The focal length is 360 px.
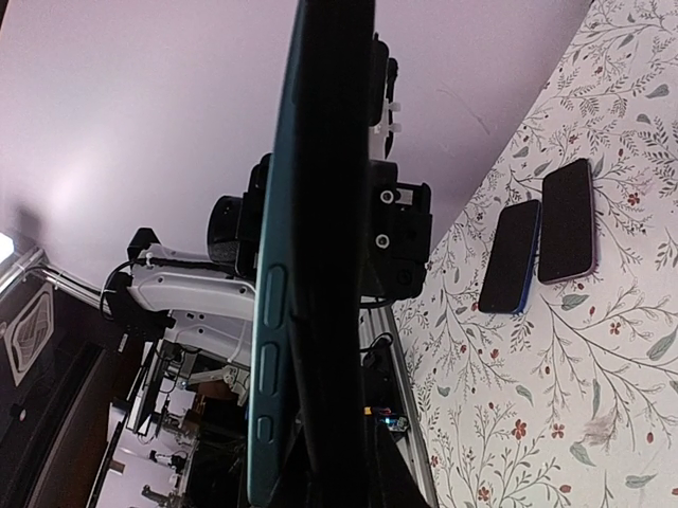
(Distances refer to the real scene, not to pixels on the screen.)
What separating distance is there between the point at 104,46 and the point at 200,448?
11.367 ft

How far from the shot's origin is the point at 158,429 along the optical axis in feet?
9.510

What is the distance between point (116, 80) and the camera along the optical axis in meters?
0.477

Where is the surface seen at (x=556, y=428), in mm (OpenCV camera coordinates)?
(193, 157, 257)

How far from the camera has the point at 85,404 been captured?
3425 millimetres

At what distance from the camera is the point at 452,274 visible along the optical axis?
0.516 meters

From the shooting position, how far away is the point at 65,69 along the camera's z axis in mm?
449

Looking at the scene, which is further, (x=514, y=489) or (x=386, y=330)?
(x=386, y=330)

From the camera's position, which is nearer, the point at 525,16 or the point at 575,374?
the point at 575,374

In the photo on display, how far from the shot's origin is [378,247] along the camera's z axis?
17.4 cm

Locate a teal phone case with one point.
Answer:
(279, 316)

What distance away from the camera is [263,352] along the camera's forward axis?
67mm

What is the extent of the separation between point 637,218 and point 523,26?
407mm

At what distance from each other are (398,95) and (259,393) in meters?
0.552

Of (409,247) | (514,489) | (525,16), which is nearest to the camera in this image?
(409,247)

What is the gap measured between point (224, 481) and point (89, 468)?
1692mm

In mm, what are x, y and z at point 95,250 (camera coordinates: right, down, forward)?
(-510, -5, 635)

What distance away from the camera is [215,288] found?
0.330m
